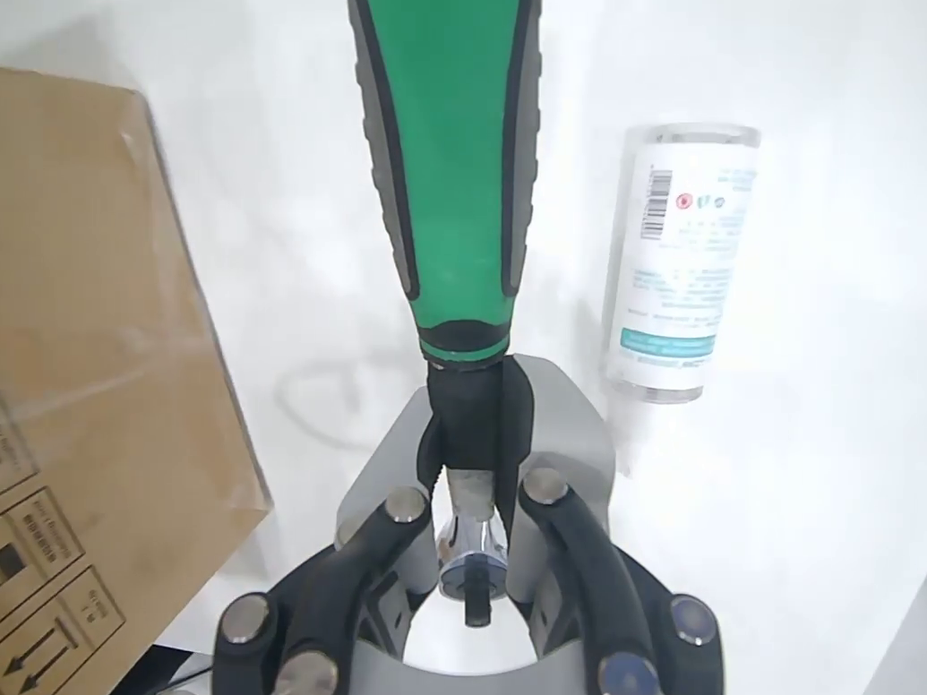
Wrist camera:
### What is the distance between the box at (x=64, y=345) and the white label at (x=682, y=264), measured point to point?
around 233 mm

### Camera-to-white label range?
around 145 mm

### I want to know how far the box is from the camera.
around 164 mm

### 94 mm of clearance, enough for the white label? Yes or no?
yes

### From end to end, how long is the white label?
around 85 mm

